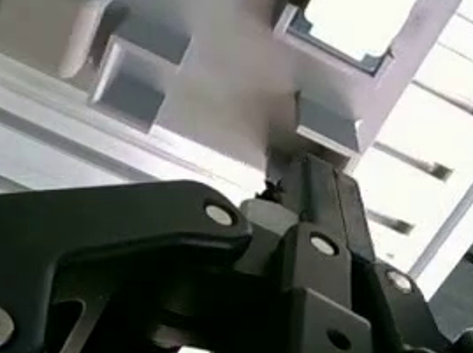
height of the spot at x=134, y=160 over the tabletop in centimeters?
0.0 cm
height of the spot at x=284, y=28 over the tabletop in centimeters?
1.6 cm
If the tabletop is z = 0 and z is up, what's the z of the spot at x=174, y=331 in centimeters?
26.1 cm
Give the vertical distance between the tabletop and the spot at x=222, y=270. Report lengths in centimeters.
25.7 cm
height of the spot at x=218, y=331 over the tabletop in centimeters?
26.0 cm
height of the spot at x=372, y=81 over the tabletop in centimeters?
1.7 cm
